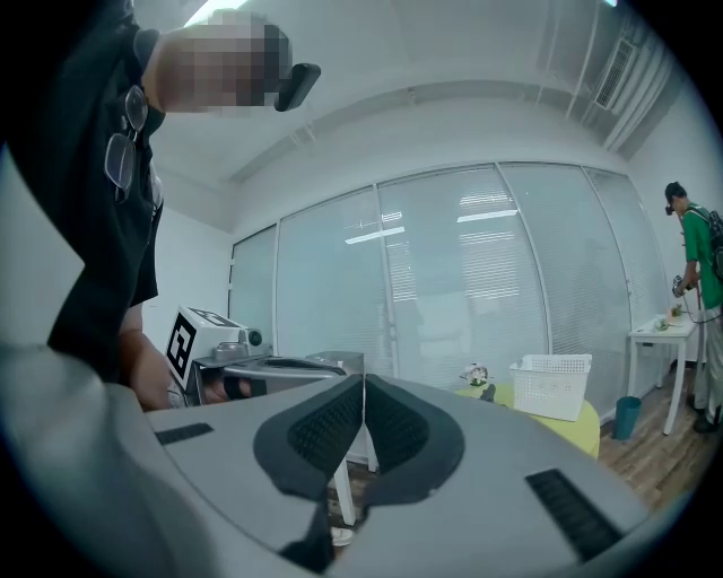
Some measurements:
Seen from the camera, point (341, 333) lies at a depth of 128 centimeters.
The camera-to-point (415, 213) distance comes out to 124 centimeters.
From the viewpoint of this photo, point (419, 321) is 111 centimeters away.
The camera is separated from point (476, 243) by 106 centimeters.
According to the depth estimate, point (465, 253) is 107 centimeters from the camera.
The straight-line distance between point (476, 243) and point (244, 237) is 255 centimeters.
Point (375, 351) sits 117 centimeters from the camera.
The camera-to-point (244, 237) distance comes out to 195 centimeters.
